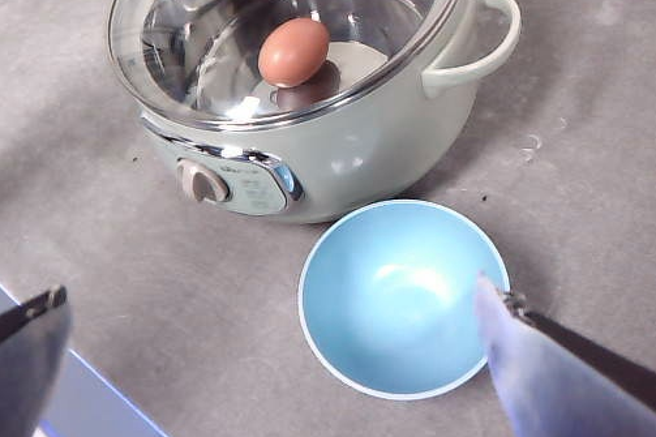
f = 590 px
The straight-line distance between the gripper tips and the brown egg at (292, 52) is 0.310 metres.
